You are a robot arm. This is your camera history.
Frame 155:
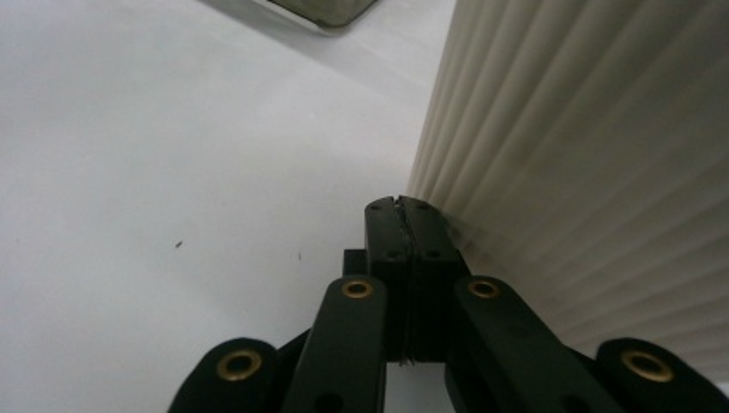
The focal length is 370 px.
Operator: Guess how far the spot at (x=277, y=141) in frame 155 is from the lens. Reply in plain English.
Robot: About 15.8 cm from the camera.
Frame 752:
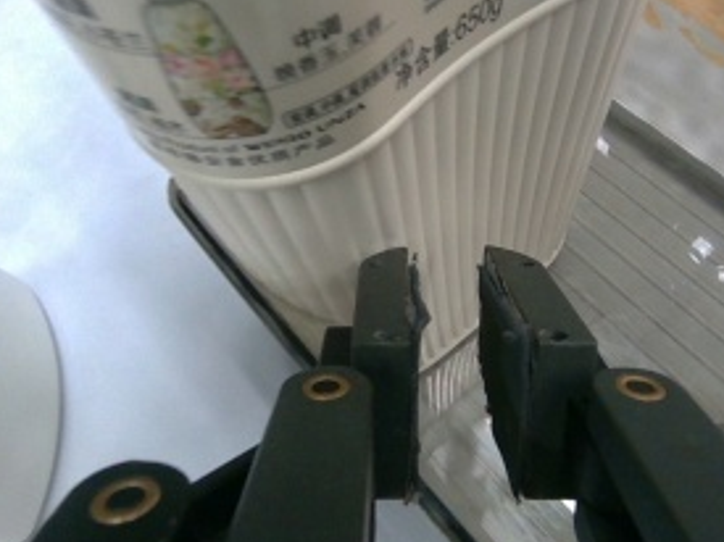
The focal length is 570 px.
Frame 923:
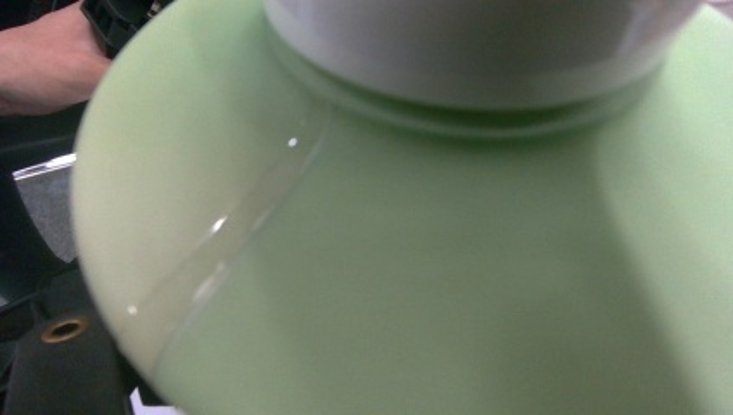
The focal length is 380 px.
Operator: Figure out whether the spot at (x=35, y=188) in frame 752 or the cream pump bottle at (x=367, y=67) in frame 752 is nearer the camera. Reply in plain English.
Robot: It's the cream pump bottle at (x=367, y=67) in frame 752.
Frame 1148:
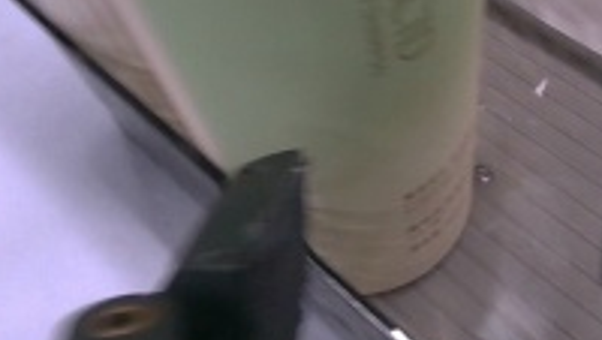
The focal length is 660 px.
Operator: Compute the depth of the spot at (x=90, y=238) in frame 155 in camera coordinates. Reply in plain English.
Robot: 13.5 cm or so.
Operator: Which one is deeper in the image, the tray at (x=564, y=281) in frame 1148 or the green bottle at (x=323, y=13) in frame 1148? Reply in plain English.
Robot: The tray is farther.
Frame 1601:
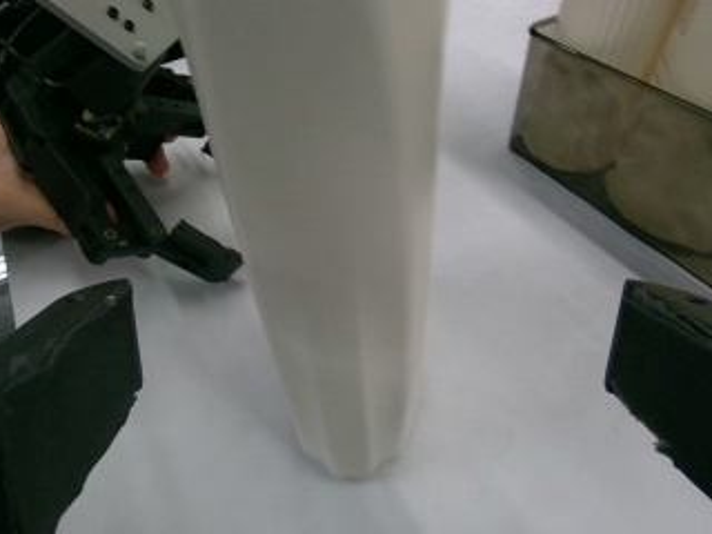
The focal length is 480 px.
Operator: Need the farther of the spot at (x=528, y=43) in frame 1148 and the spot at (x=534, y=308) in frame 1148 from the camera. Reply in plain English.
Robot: The spot at (x=528, y=43) in frame 1148, by depth.
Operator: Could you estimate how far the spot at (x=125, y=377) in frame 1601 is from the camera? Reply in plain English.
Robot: Roughly 7.8 cm from the viewpoint.
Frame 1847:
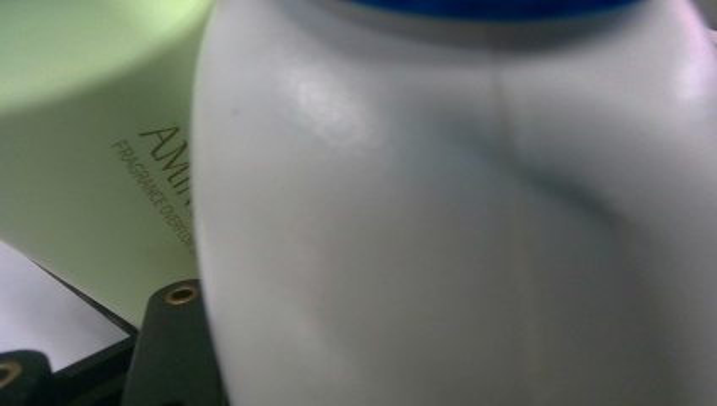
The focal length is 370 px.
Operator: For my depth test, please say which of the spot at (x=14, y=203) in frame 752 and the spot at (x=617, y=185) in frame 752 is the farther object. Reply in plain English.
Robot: The spot at (x=14, y=203) in frame 752 lies farther out.
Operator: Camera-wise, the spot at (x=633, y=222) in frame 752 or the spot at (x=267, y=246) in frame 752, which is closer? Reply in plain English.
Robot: The spot at (x=267, y=246) in frame 752.
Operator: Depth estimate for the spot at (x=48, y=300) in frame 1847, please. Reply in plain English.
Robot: Close to 22.8 cm.
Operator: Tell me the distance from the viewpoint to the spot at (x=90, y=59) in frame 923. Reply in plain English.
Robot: 23.9 cm.
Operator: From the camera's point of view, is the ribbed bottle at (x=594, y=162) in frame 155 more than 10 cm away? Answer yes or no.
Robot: No.
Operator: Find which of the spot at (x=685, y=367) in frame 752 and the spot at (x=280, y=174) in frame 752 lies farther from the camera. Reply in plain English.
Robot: That's the spot at (x=685, y=367) in frame 752.
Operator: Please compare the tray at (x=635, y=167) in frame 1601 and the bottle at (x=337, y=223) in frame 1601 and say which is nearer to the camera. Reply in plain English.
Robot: That would be the bottle.
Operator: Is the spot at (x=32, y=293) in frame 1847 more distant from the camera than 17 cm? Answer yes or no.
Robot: Yes.
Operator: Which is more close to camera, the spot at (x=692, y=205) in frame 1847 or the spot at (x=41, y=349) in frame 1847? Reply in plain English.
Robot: The spot at (x=692, y=205) in frame 1847, I think.
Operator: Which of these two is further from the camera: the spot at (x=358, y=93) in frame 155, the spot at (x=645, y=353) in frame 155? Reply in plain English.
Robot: The spot at (x=358, y=93) in frame 155 is deeper.
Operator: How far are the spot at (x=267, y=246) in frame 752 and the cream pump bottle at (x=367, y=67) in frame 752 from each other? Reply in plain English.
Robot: The distance is about 3.8 cm.
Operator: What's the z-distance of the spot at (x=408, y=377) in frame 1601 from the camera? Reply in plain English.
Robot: 14.2 cm or so.
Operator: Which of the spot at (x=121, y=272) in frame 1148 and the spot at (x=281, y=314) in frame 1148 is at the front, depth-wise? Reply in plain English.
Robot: That would be the spot at (x=281, y=314) in frame 1148.
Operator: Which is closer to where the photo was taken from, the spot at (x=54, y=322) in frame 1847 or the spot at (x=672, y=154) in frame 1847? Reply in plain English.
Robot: The spot at (x=672, y=154) in frame 1847 is the nearer one.
